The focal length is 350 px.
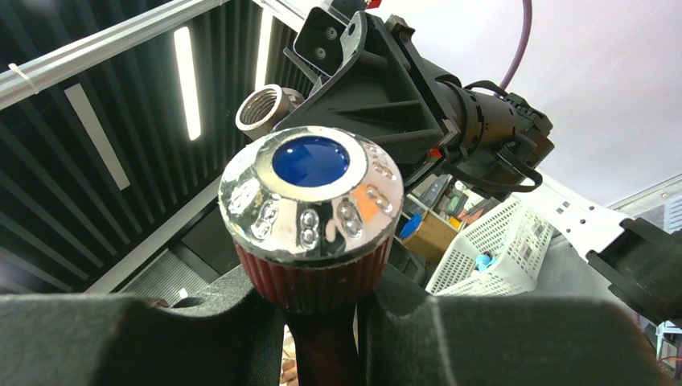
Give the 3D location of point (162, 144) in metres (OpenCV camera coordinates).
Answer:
(-1.847, -0.491, 3.634)

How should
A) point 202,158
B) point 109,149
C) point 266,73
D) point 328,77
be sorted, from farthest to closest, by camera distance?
1. point 202,158
2. point 266,73
3. point 109,149
4. point 328,77

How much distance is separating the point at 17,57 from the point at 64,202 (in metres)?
1.590

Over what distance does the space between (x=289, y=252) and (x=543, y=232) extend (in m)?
0.828

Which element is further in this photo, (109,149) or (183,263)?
(183,263)

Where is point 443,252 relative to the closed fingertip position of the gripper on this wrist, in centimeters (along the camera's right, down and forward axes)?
(123.9, 69.5, 388.0)

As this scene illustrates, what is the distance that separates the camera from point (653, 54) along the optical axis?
1.548ft

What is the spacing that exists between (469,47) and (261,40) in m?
3.168

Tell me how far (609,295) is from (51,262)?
4829mm

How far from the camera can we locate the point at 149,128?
3.367m

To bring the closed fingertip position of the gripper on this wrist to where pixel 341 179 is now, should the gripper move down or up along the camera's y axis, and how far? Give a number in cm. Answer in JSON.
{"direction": "up", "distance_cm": 2.2}

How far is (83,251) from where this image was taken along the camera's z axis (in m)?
3.983

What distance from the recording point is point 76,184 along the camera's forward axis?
128.68 inches

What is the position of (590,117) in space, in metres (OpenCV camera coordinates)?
(0.419, -0.122, 0.567)

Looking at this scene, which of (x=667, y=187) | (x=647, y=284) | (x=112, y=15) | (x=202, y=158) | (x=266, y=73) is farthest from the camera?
(x=202, y=158)

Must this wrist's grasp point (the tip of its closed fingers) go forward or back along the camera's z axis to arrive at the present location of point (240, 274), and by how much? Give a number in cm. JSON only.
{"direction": "back", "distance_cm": 5.6}

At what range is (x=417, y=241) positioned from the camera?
406.3cm

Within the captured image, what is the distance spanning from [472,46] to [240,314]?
2.133ft

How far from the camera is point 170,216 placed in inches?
178.80

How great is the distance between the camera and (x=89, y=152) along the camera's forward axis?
3126 millimetres

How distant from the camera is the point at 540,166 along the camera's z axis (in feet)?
2.220

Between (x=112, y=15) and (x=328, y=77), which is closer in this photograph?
(x=328, y=77)

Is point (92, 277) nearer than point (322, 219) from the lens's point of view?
No

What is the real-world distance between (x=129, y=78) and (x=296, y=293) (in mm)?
3385

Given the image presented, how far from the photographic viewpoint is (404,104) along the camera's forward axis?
17.1cm

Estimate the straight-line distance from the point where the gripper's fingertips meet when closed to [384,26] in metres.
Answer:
0.134

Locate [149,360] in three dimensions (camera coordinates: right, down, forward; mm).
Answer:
(-21, 19, 38)
